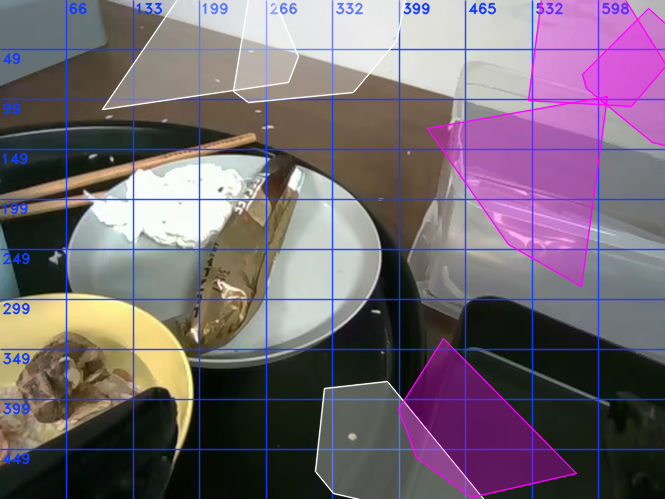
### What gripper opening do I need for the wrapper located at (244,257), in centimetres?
3.5 cm.

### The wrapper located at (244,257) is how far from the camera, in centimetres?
26.6 cm.

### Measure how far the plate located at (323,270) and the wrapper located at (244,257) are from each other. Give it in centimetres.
6.0 cm.

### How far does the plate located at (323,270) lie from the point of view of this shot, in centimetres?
30.8 cm.

